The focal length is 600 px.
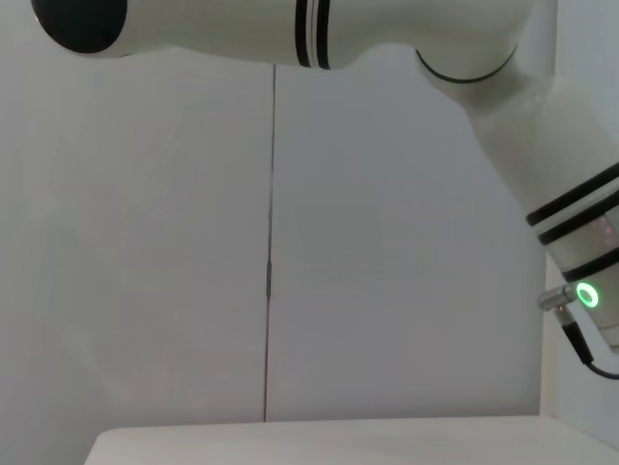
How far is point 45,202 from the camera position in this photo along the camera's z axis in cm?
71.8

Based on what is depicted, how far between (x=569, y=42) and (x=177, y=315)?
609mm

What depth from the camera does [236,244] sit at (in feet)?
2.475

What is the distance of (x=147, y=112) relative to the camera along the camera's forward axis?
73.2cm

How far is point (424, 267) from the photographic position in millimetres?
792

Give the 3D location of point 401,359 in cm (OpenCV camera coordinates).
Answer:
(12.1, 16.8, 79.1)

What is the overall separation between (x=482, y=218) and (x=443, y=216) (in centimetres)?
5.4

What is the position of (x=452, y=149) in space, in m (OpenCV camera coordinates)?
(0.188, -0.109, 0.793)

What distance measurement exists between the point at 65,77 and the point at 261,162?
247 mm

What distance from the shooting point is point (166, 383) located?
74.5 centimetres

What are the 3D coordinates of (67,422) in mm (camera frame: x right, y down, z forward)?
(-288, 226, 727)

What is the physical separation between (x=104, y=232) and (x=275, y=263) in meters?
0.208

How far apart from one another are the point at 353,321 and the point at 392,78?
1.042 ft

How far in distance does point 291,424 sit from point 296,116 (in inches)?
15.23

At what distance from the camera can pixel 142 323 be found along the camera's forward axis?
2.424ft

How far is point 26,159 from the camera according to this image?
713mm

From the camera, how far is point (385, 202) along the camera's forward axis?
78.2 centimetres

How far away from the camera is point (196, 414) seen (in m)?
0.752
